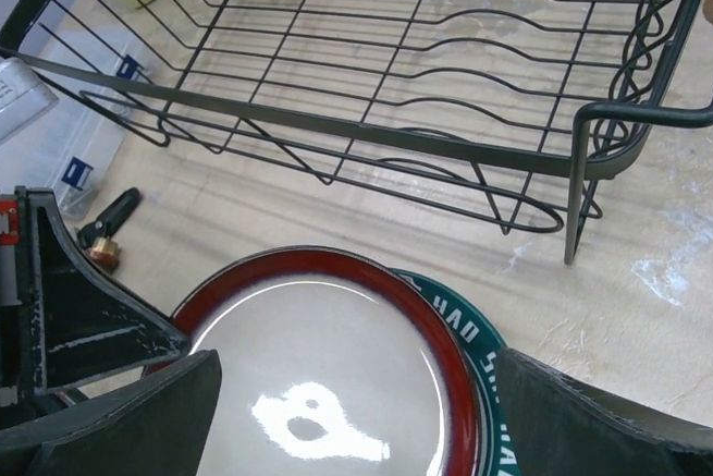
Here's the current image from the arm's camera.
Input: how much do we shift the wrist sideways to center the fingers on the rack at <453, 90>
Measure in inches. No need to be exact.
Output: 3 inches right.
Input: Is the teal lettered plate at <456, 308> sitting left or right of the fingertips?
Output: Right.
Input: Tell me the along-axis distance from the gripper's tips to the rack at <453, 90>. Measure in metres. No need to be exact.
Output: 0.26 metres.
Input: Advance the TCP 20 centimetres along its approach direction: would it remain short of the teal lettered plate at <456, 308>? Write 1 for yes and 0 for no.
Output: 0
